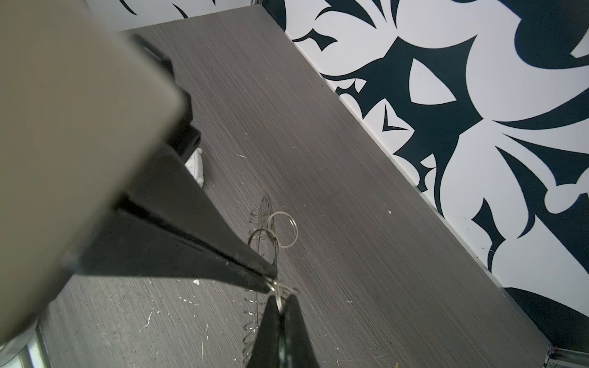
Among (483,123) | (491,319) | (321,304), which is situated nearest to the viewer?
(321,304)

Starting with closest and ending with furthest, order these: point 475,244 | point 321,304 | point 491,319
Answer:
point 321,304 → point 491,319 → point 475,244

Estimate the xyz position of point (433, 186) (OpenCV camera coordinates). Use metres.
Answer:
(0.383, 0.001, 0.515)

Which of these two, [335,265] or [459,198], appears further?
[459,198]

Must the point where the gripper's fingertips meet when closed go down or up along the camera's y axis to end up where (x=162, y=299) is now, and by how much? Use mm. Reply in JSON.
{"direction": "down", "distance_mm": 115}

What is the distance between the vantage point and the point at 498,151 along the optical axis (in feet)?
1.29

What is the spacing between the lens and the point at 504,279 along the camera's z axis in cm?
47.7

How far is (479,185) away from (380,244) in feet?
0.81

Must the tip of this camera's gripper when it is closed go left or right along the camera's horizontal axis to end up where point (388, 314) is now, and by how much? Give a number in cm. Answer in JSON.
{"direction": "right", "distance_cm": 20.3}

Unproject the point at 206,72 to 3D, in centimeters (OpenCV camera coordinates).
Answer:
(-19.0, -27.0, 51.8)

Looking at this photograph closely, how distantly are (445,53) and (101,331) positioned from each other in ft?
2.38

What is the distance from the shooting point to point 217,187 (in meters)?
0.41

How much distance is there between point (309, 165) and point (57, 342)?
486mm

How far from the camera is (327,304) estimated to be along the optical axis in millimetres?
369

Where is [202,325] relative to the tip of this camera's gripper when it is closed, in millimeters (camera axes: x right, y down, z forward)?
(-122, 152, 224)

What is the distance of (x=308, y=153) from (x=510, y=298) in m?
0.57

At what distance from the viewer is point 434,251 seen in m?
0.46

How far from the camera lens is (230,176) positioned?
0.42 metres

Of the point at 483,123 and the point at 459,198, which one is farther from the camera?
the point at 459,198

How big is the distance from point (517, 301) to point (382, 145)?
17.79 inches

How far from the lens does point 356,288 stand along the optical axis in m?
0.39

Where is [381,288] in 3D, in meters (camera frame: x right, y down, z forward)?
(0.195, 0.187, 0.402)

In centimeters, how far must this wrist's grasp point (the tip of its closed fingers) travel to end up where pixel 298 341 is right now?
2.9

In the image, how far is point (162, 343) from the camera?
0.984ft

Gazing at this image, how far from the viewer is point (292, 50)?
626 millimetres

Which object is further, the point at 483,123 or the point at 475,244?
the point at 475,244

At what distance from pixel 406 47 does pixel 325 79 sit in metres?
0.24
